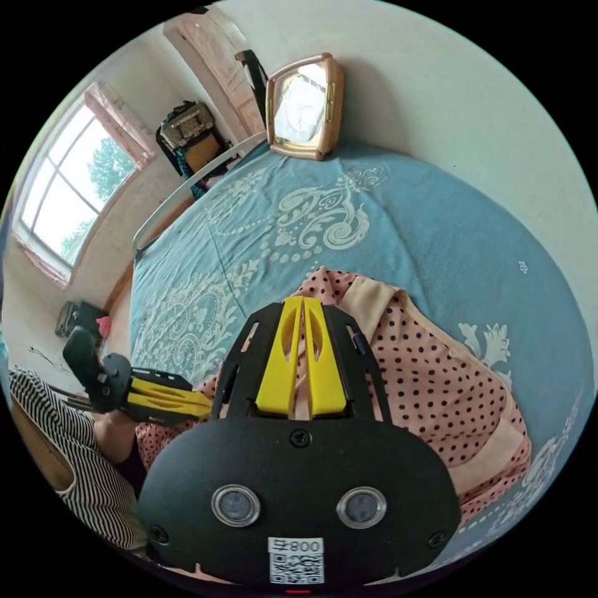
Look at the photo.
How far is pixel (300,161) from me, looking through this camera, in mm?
419 millimetres

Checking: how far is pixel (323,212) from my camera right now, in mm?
295 millimetres

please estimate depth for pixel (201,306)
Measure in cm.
30.6 centimetres

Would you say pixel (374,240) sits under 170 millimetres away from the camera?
no

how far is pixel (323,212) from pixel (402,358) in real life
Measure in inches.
10.7 inches

